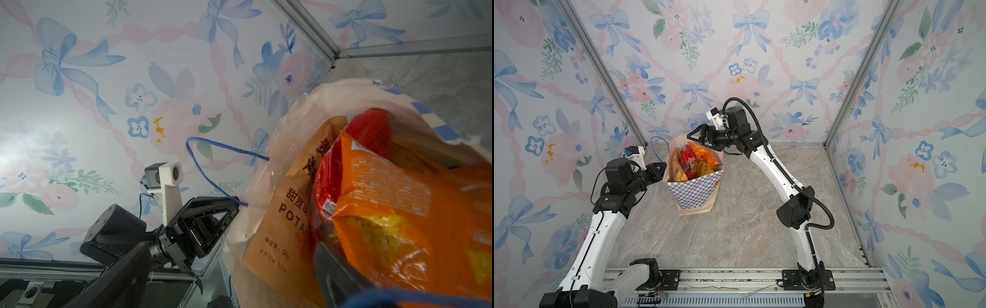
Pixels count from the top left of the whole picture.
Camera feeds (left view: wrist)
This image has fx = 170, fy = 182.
Left or right: which way must the jaws travel to line up with the tan kraft pouch at x=287, y=213?
Right.
If the hand keeps moving straight where it points, how far until the fingertips are level with the tan kraft pouch at x=287, y=213? Give it in inches. Round it.
About 4 inches.
